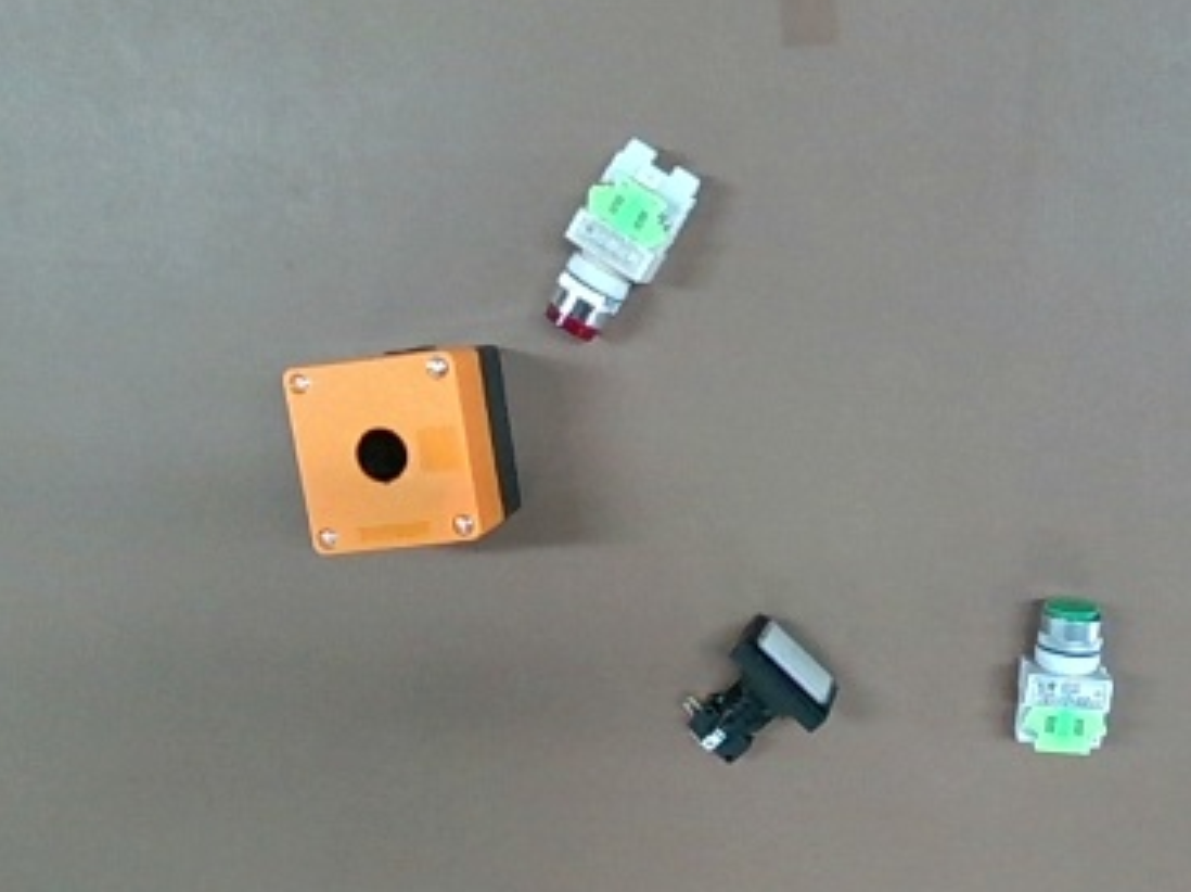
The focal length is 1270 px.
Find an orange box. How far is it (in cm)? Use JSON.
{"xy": [405, 457], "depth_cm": 50.7}
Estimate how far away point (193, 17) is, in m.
0.538
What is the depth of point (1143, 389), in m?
0.544
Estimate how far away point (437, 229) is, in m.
0.550
